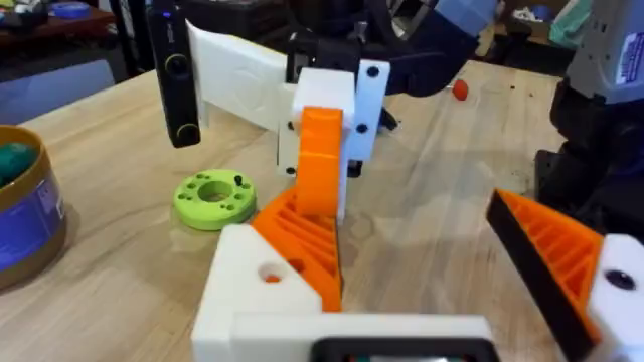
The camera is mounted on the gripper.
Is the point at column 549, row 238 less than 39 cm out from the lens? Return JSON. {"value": true}
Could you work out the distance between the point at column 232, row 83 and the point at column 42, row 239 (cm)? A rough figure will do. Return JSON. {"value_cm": 22}
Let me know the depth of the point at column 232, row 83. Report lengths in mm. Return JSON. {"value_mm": 279}
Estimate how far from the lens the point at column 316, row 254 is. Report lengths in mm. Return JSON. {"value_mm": 149}
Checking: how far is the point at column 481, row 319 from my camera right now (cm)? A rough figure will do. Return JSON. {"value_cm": 11}
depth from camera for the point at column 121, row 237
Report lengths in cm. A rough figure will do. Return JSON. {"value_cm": 37}
